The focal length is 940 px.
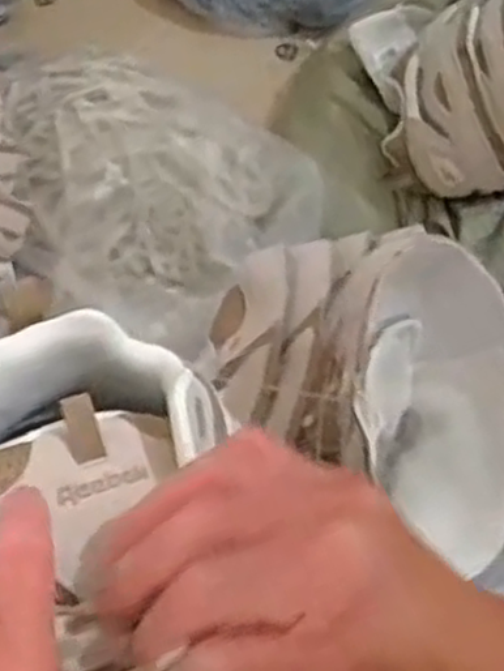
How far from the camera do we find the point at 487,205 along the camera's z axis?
29.70 inches

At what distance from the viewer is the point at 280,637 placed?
0.262 meters

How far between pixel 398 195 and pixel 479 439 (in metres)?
0.211

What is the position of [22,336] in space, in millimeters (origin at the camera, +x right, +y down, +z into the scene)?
(-93, 0, 376)

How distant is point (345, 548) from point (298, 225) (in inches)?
21.81

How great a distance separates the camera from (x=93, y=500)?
32.7 centimetres

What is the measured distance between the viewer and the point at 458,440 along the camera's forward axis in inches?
26.60

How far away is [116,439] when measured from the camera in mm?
342

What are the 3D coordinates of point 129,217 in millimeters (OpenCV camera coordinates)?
(-102, -99, 770)

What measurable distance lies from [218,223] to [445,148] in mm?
188

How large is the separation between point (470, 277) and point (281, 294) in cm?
12.8

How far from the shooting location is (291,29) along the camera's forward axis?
2.922 ft

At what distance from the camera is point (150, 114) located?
2.548 feet

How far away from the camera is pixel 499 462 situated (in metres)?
0.660

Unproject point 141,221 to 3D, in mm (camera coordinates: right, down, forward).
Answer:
(-92, -96, 775)

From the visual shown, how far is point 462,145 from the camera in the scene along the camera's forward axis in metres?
0.709
